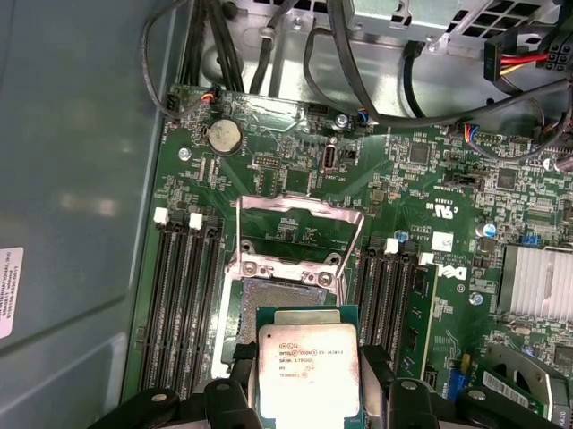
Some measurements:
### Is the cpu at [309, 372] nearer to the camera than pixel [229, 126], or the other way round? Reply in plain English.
From the camera's viewpoint, the closer of pixel [229, 126] and the cpu at [309, 372] is the cpu at [309, 372].

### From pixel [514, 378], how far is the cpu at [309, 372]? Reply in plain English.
The distance from pixel [514, 378] to the cpu at [309, 372] is 4.2 inches.

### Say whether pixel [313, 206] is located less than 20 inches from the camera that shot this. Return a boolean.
true

